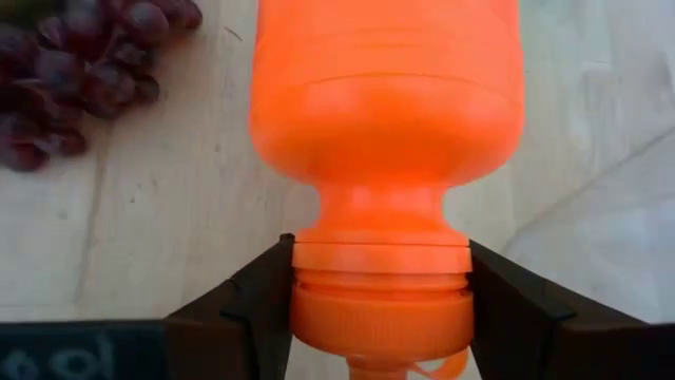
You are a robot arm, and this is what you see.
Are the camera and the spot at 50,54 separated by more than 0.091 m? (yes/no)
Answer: yes
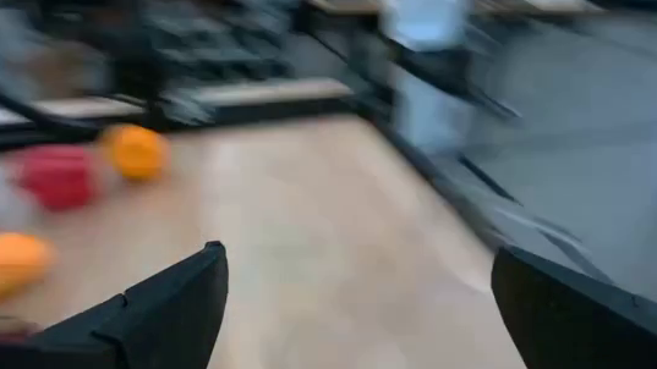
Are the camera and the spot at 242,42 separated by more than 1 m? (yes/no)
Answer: yes
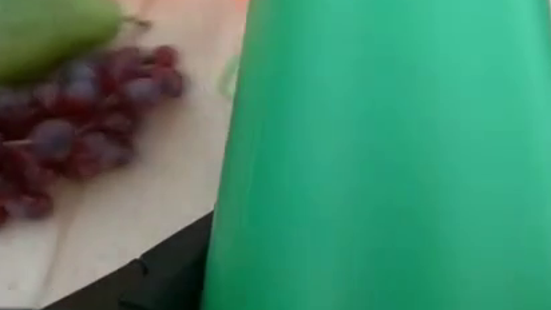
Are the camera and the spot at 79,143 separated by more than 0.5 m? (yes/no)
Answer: no
